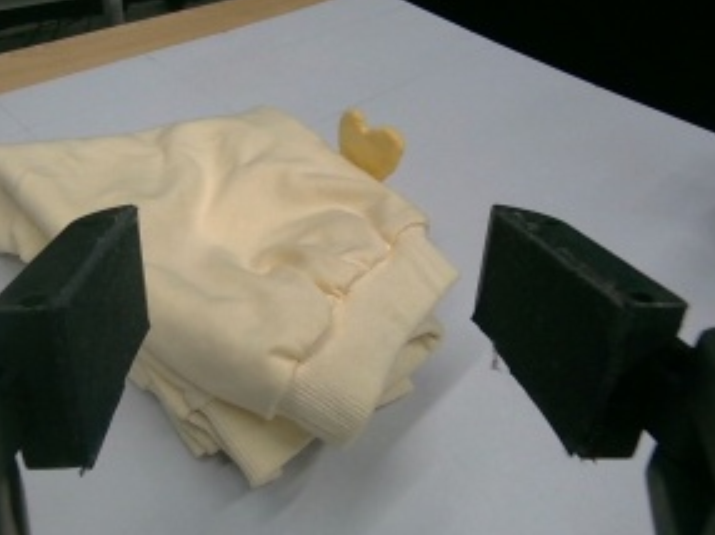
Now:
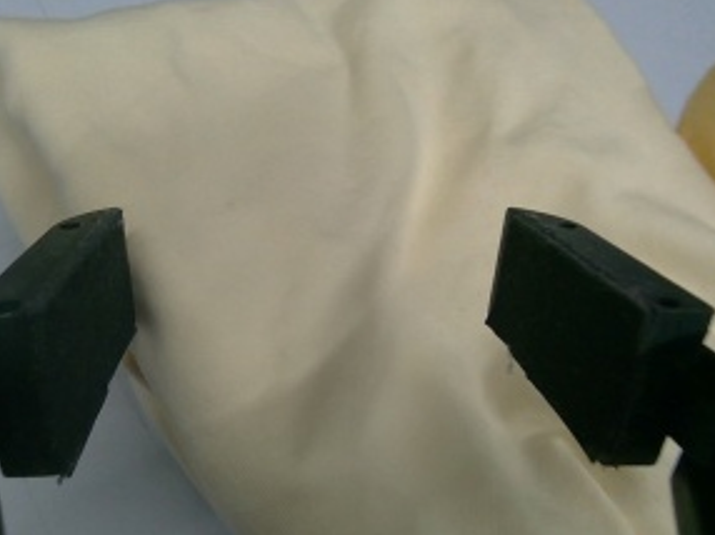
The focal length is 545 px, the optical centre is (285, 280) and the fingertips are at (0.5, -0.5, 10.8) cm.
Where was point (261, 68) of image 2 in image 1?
[116, 156]
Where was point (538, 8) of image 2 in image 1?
[262, 120]
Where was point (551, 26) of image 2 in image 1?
[268, 125]
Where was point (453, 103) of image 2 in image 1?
[219, 159]
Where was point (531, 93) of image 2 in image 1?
[256, 148]
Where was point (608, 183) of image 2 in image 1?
[297, 171]
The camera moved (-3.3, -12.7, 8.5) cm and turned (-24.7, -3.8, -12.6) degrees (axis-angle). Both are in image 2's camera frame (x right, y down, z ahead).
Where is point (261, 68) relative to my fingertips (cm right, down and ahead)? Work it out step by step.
Match in image 1: (116, 156)
Lens distortion: small
Corrected for the turn = (116, 156) rotated by (24.7, 3.8, 12.6) degrees = (187, -173)
Parallax in y = -173 - 68 = -241 px
Pixels from centre = -173 - 280 = -453 px
Depth = (focal length * move down - pixels from centre * move ahead) / parallax = (545 * (-12.7) - (-453) * 8.5) / (-241) = (-6921.5 - (-3850.5)) / (-241) = -3071 / (-241) = 12.7 cm
Right of the camera = (x - centre x) * depth / focal length = (261 - 285) * 12.7 / 545 = -0.6 cm
Down from the camera = (y - centre y) * depth / focal length = (68 - 280) * 12.7 / 545 = -4.9 cm
Offset = (right, down, depth) - fingertips = (-0.6, -4.9, 12.7) - (0.5, -0.5, 10.8) = (-1.1, -4.4, 1.9) cm
Between the fingers? no
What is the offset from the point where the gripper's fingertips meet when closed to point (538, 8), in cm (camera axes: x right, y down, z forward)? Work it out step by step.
Match in image 1: (262, 120)
Lens distortion: small
Corrected for the turn = (262, 120) rotated by (24.7, 3.8, 12.6) degrees = (373, -190)
Parallax in y = -190 - 8 = -198 px
Pixels from centre = -190 - 280 = -470 px
Depth = (focal length * move down - pixels from centre * move ahead) / parallax = (545 * (-12.7) - (-470) * 8.5) / (-198) = (-6921.5 - (-3995)) / (-198) = -2926.5 / (-198) = 14.8 cm
Right of the camera = (x - centre x) * depth / focal length = (538 - 285) * 14.8 / 545 = 6.9 cm
Down from the camera = (y - centre y) * depth / focal length = (8 - 280) * 14.8 / 545 = -7.4 cm
Offset = (right, down, depth) - fingertips = (6.9, -7.4, 14.8) - (0.5, -0.5, 10.8) = (6.4, -6.9, 4.0) cm
Between the fingers? no
